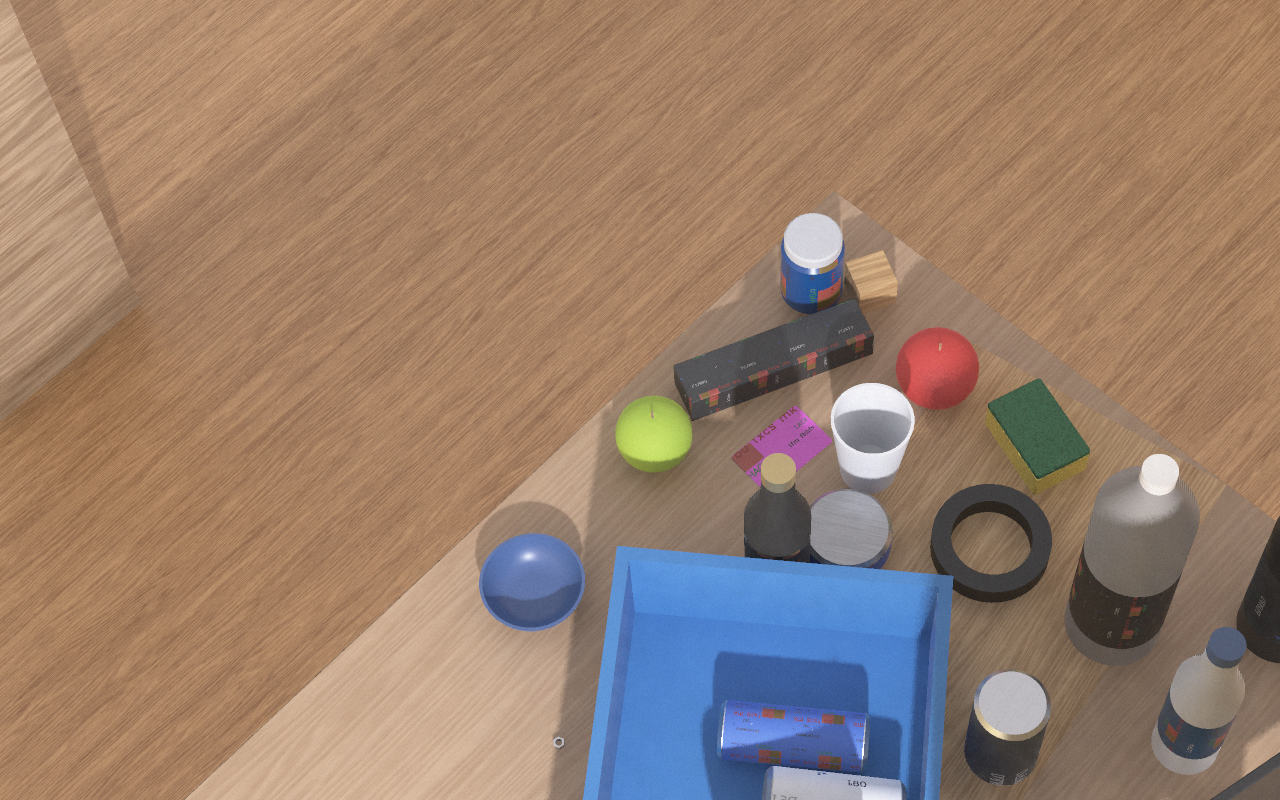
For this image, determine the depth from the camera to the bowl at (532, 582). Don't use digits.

eight feet

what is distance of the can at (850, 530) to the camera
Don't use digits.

eight feet

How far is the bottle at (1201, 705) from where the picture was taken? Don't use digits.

seven feet

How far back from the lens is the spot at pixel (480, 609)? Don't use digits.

eight feet

